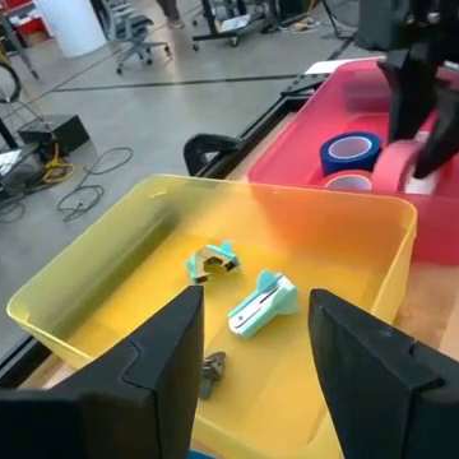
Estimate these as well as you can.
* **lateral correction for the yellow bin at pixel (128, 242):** Left
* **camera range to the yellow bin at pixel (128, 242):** 40.2cm
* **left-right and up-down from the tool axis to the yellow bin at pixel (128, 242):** 9.9cm to the left, then 9.0cm down
